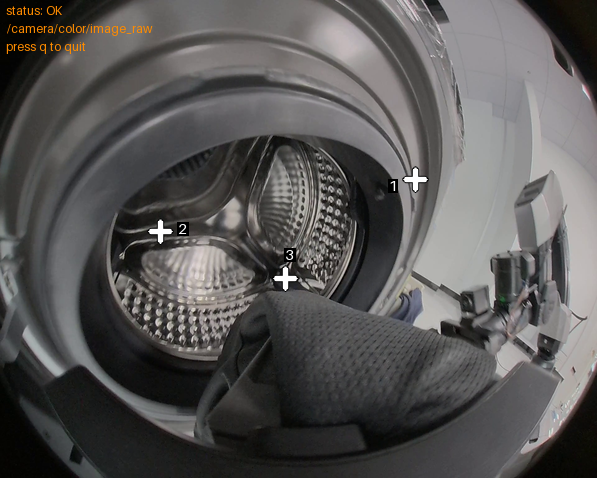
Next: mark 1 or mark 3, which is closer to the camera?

mark 1

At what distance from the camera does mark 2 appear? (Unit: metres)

0.270

